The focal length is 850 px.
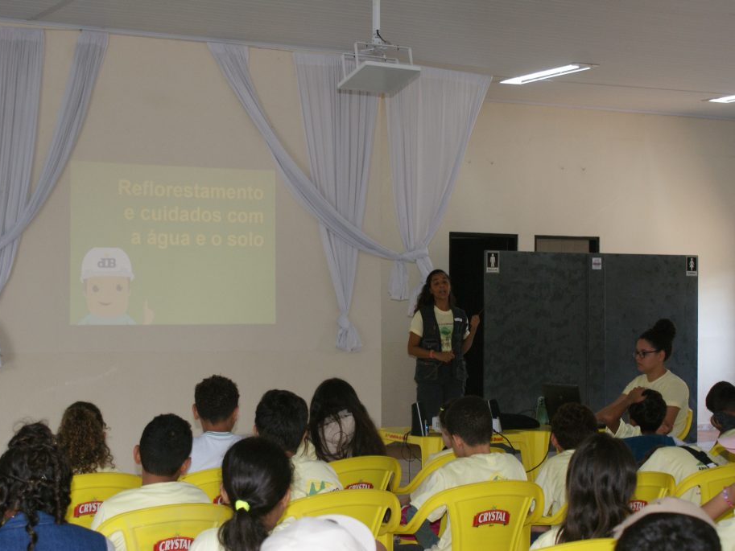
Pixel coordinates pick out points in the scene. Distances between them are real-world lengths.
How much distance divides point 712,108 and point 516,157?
243 centimetres

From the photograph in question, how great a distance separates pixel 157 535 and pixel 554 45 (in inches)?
216

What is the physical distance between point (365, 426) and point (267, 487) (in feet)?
5.79

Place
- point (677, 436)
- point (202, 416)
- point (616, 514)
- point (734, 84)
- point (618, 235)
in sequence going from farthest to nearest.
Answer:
1. point (618, 235)
2. point (734, 84)
3. point (677, 436)
4. point (202, 416)
5. point (616, 514)

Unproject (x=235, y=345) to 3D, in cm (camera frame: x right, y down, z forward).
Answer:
(-101, 54, 650)

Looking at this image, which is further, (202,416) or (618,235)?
(618,235)

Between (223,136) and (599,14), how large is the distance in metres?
2.90

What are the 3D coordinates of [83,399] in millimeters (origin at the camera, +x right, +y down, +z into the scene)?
(-2042, 891, 6087)

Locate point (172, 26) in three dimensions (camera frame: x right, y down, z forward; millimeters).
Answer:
(-1407, -1802, 6123)

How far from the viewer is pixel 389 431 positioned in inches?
197

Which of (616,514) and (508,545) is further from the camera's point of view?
(508,545)

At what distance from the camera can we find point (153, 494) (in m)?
2.71

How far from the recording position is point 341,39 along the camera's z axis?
6.60 meters

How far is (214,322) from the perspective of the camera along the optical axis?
21.1 ft

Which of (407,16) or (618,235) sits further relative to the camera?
(618,235)

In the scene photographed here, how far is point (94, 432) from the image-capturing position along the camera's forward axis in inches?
143

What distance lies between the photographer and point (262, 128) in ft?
21.6

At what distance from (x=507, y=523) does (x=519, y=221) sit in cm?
668

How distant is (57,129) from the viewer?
598 centimetres

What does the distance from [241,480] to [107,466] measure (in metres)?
1.78

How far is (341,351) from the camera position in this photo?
6823 mm

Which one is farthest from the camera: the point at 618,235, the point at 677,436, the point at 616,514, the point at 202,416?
the point at 618,235

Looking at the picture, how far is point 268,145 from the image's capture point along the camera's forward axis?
6.64 metres
